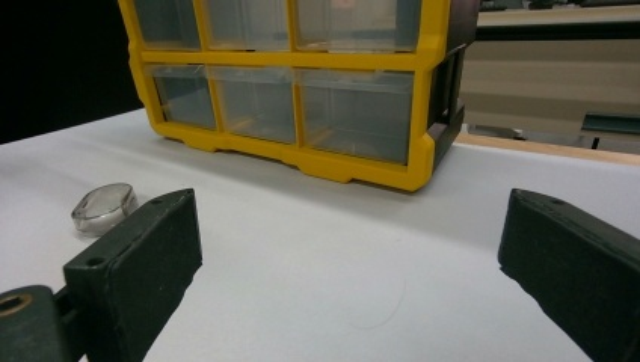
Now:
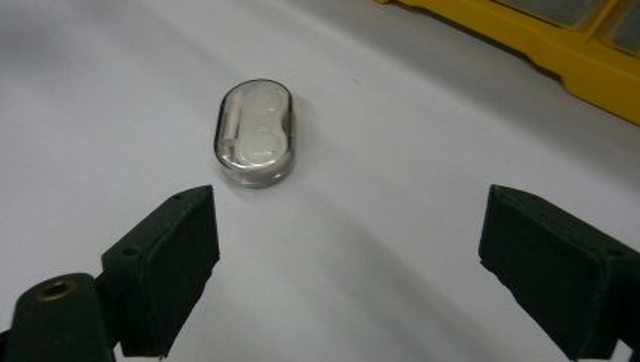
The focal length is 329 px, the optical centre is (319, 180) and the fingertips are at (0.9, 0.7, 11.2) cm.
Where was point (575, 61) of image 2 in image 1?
[297, 156]
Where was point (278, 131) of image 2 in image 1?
[117, 203]
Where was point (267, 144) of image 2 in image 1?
[109, 207]
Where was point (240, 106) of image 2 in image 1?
[97, 196]
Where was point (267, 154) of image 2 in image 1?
[107, 212]
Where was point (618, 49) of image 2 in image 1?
[314, 148]
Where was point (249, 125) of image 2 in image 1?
[100, 203]
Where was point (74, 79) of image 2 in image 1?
out of view
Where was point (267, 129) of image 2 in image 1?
[111, 203]
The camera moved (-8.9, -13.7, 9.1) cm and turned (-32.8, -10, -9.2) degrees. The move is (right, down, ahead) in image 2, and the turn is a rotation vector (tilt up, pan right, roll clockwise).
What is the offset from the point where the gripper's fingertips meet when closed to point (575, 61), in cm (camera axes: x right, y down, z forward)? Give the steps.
Match in image 1: (297, 156)
Lens distortion: small
Corrected for the turn = (297, 156) rotated by (32.8, 10, 9.2) degrees = (381, -67)
Shift in x = 381 - 575 = -194 px
Pixels from centre = 381 - 319 = 62 px
Depth = (focal length * move right - pixels from centre * move ahead) / shift = (329 * (-8.9) - 62 * 9.1) / (-194) = (-2928.1 - 564.2) / (-194) = -3492.3 / (-194) = 18.0 cm
Right of the camera ~ 14.2 cm
Down from the camera ~ -6.6 cm
From the fingertips = (right, down, depth) - fingertips = (14.2, -6.6, 18.0) - (0.9, 0.7, 11.2) = (13.3, -7.3, 6.8) cm
Between the fingers? no
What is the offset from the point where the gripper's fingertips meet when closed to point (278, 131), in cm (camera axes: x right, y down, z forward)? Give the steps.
Match in image 1: (117, 203)
Lens distortion: small
Corrected for the turn = (117, 203) rotated by (32.8, 10, 9.2) degrees = (180, -26)
Shift in y = -26 - 131 = -157 px
Pixels from centre = -26 - 180 = -206 px
Depth = (focal length * move down - pixels from centre * move ahead) / shift = (329 * (-13.7) - (-206) * 9.1) / (-157) = (-4507.3 - (-1874.6)) / (-157) = -2632.7 / (-157) = 16.8 cm
Right of the camera = (x - centre x) * depth / focal length = (278 - 319) * 16.8 / 329 = -2.1 cm
Down from the camera = (y - centre y) * depth / focal length = (131 - 180) * 16.8 / 329 = -2.5 cm
From the fingertips = (right, down, depth) - fingertips = (-2.1, -2.5, 16.8) - (0.9, 0.7, 11.2) = (-3.0, -3.2, 5.6) cm
Between the fingers? no
